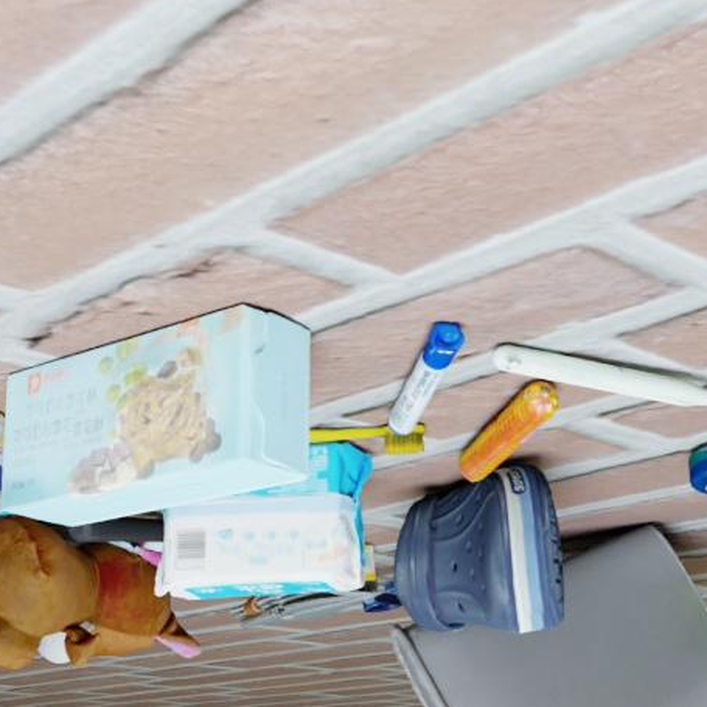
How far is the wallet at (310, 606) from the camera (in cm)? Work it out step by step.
Opposite edges: (240, 615), (375, 595)
True size ≈ 12.8 cm
Size in pixels = √((375 - 240)² + (615 - 595)²) = 136 px
Focal length ≈ 1430 px
Depth = focal length × true size / size in pixels = 1430 × 12.8 / 136 = 134.6 cm
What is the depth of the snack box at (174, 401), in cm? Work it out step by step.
Opposite edges: (3, 446), (310, 386)
True size ≈ 15.4 cm
Size in pixels = √((310 - 3)² + (446 - 386)²) = 313 px
Depth = focal length × true size / size in pixels = 1430 × 15.4 / 313 = 70.4 cm
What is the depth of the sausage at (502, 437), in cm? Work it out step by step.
Opposite edges: (462, 476), (554, 384)
True size ≈ 7.4 cm
Size in pixels = √((554 - 462)² + (476 - 384)²) = 130 px
Depth = focal length × true size / size in pixels = 1430 × 7.4 / 130 = 81.4 cm
